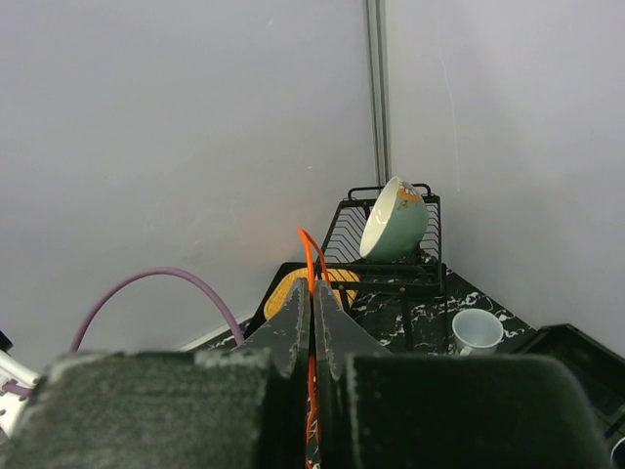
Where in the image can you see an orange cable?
(310, 256)

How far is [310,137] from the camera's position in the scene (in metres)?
0.841

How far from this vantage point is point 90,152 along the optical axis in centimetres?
65.1

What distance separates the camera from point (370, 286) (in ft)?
1.925

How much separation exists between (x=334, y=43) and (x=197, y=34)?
10.66 inches

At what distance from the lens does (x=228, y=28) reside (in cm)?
66.2

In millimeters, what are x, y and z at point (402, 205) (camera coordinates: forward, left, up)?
(606, -137, 52)

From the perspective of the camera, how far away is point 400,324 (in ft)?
2.730

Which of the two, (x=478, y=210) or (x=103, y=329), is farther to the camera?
(x=103, y=329)

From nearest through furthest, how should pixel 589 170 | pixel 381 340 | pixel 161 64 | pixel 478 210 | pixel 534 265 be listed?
pixel 381 340
pixel 589 170
pixel 161 64
pixel 534 265
pixel 478 210

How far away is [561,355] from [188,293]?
2.555ft

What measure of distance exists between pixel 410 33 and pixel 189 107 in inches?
17.07

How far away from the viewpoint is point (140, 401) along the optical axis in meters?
0.031

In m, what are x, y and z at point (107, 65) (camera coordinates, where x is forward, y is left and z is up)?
(0.605, 0.334, 0.276)

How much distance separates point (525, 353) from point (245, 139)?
672 mm

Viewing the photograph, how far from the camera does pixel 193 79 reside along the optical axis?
2.211ft

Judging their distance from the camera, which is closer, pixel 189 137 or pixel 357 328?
pixel 357 328

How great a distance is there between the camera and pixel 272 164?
0.830 metres
